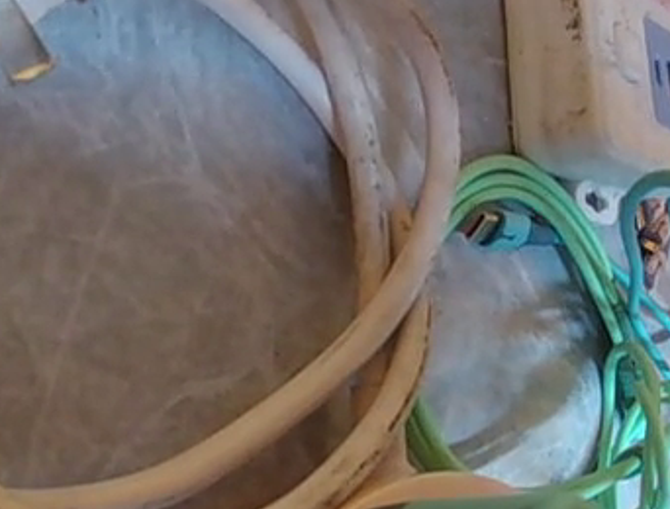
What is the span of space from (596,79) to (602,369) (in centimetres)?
9.6

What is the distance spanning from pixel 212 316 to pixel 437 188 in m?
0.051

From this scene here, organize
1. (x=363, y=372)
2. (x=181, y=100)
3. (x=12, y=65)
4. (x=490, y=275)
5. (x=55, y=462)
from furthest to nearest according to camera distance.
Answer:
1. (x=490, y=275)
2. (x=363, y=372)
3. (x=181, y=100)
4. (x=55, y=462)
5. (x=12, y=65)

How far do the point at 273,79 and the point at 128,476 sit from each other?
0.271 ft

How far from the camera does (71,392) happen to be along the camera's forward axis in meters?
0.130

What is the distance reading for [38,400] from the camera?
0.414ft

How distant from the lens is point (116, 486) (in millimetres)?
127

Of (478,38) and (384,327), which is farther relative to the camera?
(478,38)

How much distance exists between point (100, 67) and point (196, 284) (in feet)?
0.140

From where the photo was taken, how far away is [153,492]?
129 millimetres

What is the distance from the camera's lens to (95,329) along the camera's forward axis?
0.134 meters

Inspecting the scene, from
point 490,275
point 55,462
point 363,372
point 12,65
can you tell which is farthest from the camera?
point 490,275

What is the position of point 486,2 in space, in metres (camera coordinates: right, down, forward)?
(0.042, -0.069, 0.218)

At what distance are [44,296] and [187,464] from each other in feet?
0.120

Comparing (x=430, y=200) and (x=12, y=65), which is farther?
(x=430, y=200)

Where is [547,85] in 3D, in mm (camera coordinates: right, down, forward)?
(56, -44, 210)

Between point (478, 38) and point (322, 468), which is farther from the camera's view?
point (478, 38)

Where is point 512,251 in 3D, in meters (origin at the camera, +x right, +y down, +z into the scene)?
(0.047, -0.001, 0.218)

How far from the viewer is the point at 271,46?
158mm

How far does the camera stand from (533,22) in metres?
0.214

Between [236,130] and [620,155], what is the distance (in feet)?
0.348

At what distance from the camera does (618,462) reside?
0.764 ft

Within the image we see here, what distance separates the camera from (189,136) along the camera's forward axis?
0.150 meters
